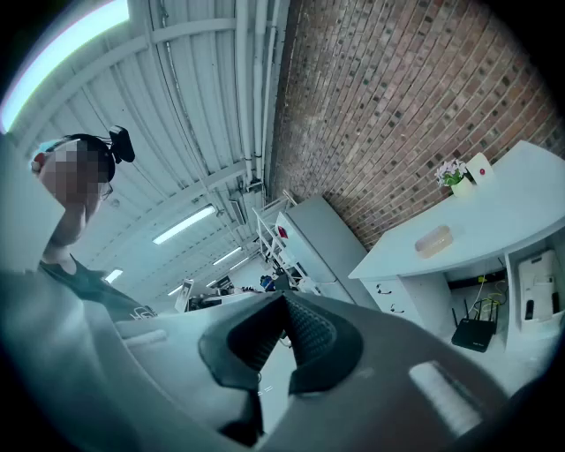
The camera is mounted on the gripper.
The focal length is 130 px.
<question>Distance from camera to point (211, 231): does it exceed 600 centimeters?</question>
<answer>no</answer>
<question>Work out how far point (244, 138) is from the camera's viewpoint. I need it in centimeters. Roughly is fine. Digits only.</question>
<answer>141</answer>
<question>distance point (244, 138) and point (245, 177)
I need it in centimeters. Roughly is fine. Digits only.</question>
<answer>87</answer>
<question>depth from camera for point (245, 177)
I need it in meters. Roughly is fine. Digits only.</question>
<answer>2.23</answer>
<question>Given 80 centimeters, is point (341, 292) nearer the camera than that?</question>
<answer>no</answer>
